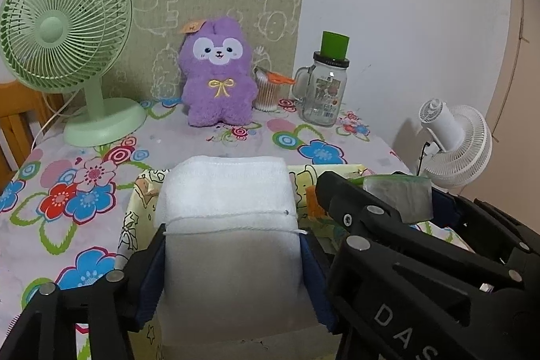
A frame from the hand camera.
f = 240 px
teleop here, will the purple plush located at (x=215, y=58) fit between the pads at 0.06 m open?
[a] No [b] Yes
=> a
